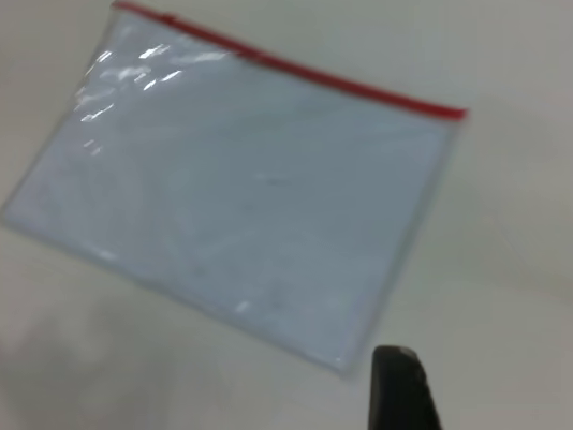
Relative to the camera, the surface at (x=293, y=56) sits at a depth of 53.3 cm.
Relative to the camera, the surface at (x=152, y=98) sits at a depth of 53.0 cm.
Relative to the camera, the surface at (x=373, y=53) sits at a depth of 52.8 cm.
Relative to the camera, the surface at (x=306, y=147) sits at a depth of 49.9 cm.
Relative to the camera, the surface at (x=401, y=74) sits at a depth of 51.6 cm.
